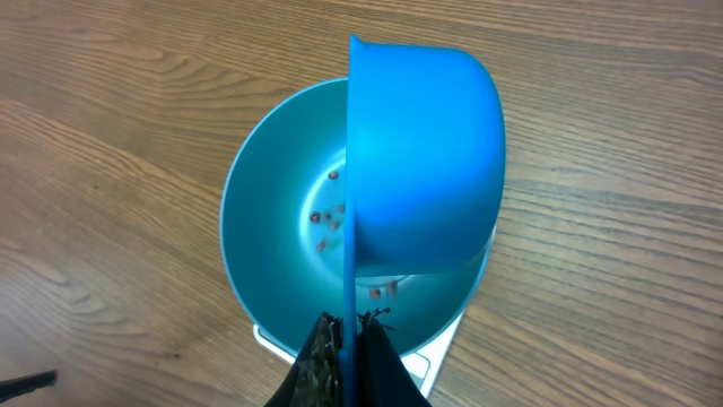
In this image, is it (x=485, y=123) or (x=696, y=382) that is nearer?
(x=485, y=123)

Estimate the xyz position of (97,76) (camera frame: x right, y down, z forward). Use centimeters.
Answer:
(-32.4, -15.6, 45.1)

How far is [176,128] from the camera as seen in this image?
1.299ft

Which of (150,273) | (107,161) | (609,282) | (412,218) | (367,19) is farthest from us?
(107,161)

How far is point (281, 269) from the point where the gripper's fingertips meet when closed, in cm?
17.8

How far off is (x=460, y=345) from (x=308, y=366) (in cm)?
24.1

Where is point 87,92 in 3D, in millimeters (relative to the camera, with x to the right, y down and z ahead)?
(-338, -137, 453)

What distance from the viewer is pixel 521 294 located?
267 millimetres

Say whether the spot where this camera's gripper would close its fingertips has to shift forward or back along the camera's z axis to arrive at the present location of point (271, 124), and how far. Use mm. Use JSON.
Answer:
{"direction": "forward", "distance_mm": 144}

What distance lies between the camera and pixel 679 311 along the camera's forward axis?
0.236 m

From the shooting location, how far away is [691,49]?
0.826 ft

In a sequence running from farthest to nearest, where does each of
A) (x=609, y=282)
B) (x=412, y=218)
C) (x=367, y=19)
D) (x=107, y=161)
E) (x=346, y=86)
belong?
(x=107, y=161) > (x=367, y=19) > (x=609, y=282) > (x=346, y=86) > (x=412, y=218)

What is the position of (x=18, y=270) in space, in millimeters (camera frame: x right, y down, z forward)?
(-423, 86, 452)

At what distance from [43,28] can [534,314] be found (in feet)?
2.262

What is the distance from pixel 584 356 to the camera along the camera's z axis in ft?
0.818

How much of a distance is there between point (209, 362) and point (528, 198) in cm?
31.7

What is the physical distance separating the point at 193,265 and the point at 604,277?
354mm

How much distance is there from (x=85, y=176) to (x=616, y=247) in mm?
541

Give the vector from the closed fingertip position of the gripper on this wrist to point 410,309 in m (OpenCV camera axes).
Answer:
(0.034, 0.035, 0.142)

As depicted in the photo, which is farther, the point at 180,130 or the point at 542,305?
the point at 180,130

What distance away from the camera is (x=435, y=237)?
3.82 inches

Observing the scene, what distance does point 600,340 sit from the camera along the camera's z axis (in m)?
0.248

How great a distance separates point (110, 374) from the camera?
1.256 ft

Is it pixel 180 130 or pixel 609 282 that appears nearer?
pixel 609 282

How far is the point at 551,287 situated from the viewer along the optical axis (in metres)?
0.261

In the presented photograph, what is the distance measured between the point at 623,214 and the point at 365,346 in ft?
0.840

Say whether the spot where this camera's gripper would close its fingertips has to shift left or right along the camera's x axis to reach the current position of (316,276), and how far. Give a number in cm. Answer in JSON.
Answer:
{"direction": "left", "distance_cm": 3.1}
